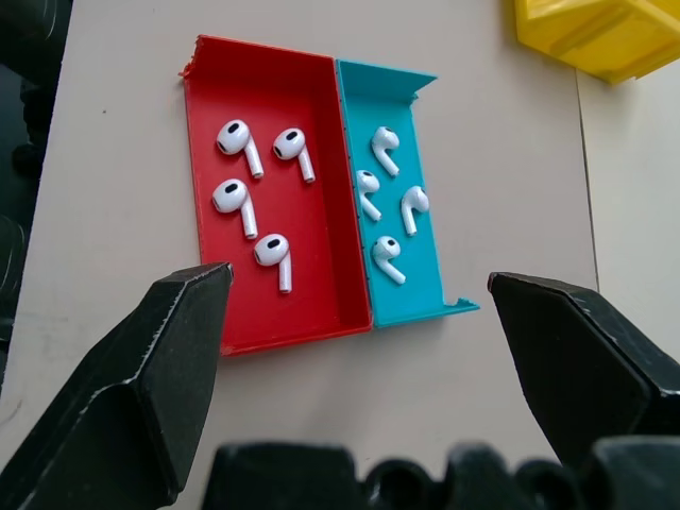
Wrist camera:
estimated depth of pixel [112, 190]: 19.3 cm
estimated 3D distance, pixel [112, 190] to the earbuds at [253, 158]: 6.9 cm
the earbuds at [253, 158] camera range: 21.9 cm
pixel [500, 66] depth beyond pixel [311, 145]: 9.5 cm
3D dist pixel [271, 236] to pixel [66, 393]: 16.0 cm
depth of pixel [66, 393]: 5.7 cm
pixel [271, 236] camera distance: 21.4 cm
